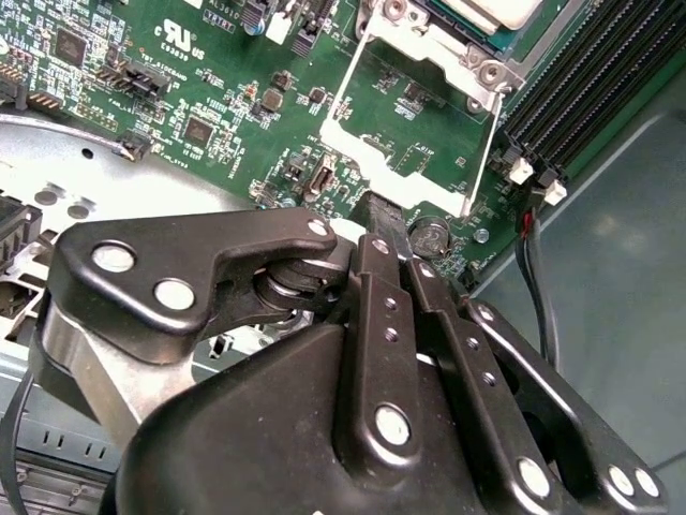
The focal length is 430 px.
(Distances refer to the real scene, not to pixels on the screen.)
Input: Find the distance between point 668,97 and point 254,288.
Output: The distance is about 183 millimeters.
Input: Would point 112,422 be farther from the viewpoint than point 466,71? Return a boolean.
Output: False
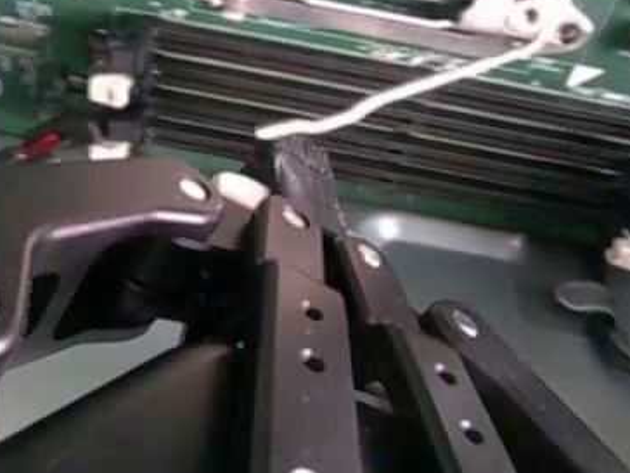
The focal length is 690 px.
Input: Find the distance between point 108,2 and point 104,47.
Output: The distance is about 12 millimeters.
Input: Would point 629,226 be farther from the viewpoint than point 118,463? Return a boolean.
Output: True
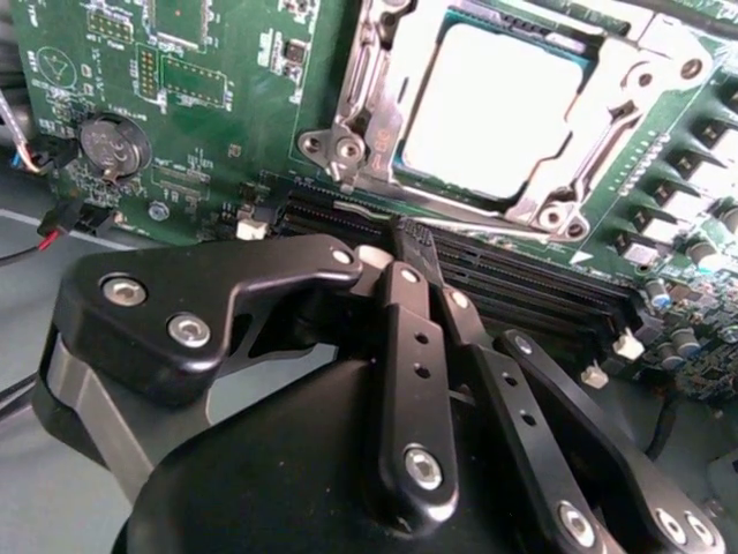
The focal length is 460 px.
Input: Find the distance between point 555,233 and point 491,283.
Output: The distance is about 29 millimeters.
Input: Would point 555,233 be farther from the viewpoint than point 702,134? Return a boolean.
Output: True
